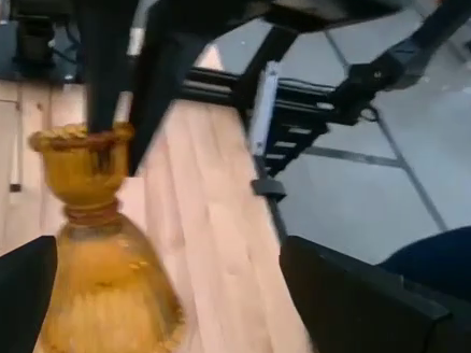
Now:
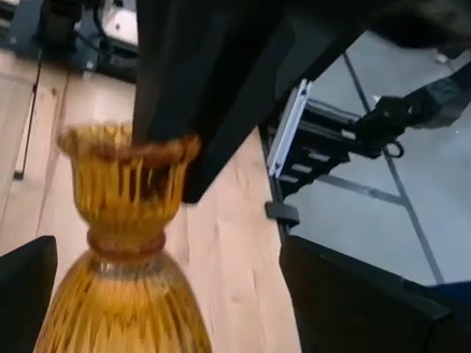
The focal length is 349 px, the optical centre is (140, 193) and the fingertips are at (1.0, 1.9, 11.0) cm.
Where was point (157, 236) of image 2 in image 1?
[112, 201]
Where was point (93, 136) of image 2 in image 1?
[53, 134]
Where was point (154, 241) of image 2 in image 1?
[110, 206]
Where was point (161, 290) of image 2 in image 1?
[125, 245]
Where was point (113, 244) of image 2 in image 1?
[80, 213]
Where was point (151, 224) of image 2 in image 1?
[105, 193]
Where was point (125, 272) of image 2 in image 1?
[92, 234]
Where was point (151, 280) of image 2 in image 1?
[114, 238]
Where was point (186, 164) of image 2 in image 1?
[125, 144]
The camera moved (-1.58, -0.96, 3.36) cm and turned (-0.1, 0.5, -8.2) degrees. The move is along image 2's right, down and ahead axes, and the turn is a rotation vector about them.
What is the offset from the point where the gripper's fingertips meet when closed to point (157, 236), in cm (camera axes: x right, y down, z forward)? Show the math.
Match in image 1: (112, 201)
Lens distortion: small
Corrected for the turn = (112, 201) rotated by (0.1, -0.5, 8.2) degrees = (108, 196)
Shift in x = 108 - 157 = -49 px
Pixels from centre = 108 - 140 = -32 px
Depth = (focal length * move right - pixels from centre * move ahead) / shift = (349 * (-1.58) - (-32) * 3.36) / (-49) = (-551.42 - (-107.52)) / (-49) = -443.9 / (-49) = 9.1 cm
Right of the camera = (x - centre x) * depth / focal length = (157 - 140) * 9.1 / 349 = 0.4 cm
Down from the camera = (y - centre y) * depth / focal length = (236 - 193) * 9.1 / 349 = 1.1 cm
From the fingertips = (right, down, depth) - fingertips = (0.4, 1.1, 9.1) - (1.0, 1.9, 11.0) = (-0.6, -0.8, -1.9) cm
Between the fingers? maybe
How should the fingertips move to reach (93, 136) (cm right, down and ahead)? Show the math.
Match in image 1: (53, 134)
Lens distortion: small
Corrected for the turn = (53, 134) rotated by (0.1, -0.5, 8.2) degrees = (59, 121)
Shift in x = 59 - 93 = -34 px
Pixels from centre = 59 - 140 = -81 px
Depth = (focal length * move right - pixels from centre * move ahead) / shift = (349 * (-1.58) - (-81) * 3.36) / (-34) = (-551.42 - (-272.16)) / (-34) = -279.26 / (-34) = 8.2 cm
Right of the camera = (x - centre x) * depth / focal length = (93 - 140) * 8.2 / 349 = -1.1 cm
Down from the camera = (y - centre y) * depth / focal length = (136 - 193) * 8.2 / 349 = -1.3 cm
From the fingertips = (right, down, depth) - fingertips = (-1.1, -1.3, 8.2) - (1.0, 1.9, 11.0) = (-2.1, -3.2, -2.8) cm
Between the fingers? no
